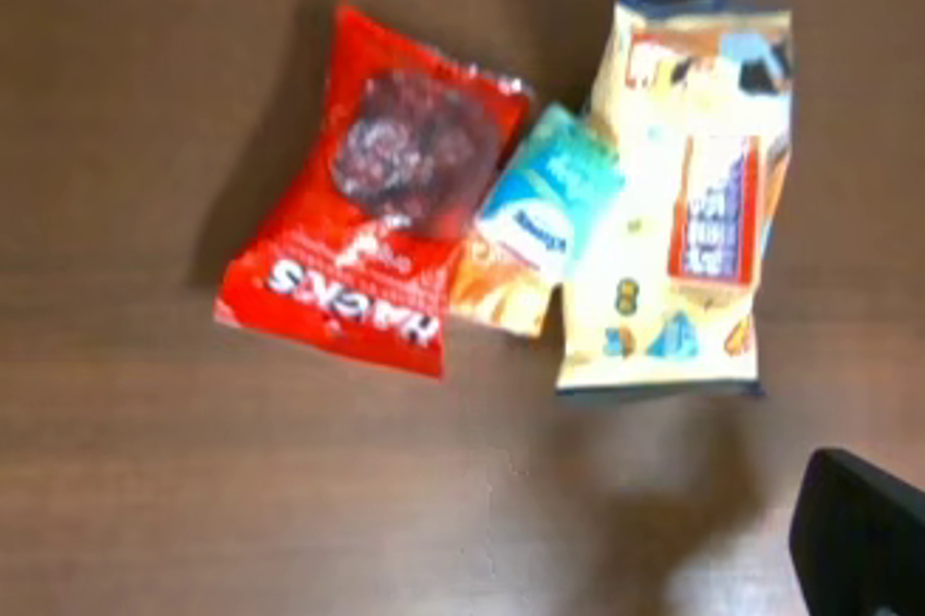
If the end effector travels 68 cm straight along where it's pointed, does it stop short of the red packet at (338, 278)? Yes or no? No
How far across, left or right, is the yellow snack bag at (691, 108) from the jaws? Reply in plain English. Something like 17.6 cm to the right.
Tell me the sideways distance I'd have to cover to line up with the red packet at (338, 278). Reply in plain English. From here, 0.6 cm to the left.
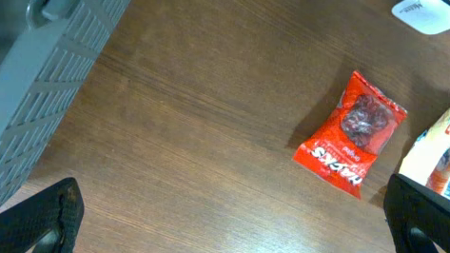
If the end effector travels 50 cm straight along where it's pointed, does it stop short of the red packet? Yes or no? No
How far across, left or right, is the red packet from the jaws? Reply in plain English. Something like 15.1 cm to the right.
